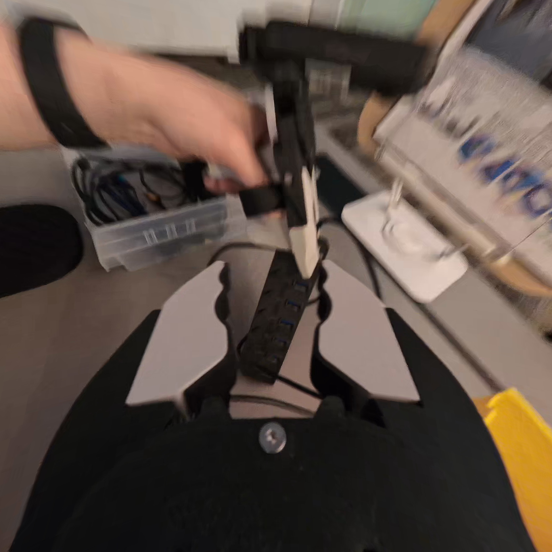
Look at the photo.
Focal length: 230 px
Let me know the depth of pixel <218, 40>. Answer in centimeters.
228.0cm
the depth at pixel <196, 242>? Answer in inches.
12.7in
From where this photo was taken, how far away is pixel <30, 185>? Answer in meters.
0.340m
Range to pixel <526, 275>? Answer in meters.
0.254m
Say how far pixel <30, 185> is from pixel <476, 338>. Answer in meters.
0.719m
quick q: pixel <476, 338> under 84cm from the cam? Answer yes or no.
Yes
